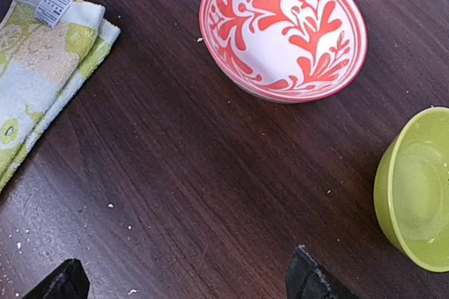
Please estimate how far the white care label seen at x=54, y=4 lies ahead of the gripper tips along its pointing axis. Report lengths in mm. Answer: 206 mm
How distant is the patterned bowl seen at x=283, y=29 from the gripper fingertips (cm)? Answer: 20 cm
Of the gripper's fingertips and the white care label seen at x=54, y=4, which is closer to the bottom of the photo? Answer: the gripper's fingertips
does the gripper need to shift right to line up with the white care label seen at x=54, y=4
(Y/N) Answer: N
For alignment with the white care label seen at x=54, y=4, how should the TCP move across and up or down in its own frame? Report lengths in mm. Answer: left by 122 mm, then up by 84 mm
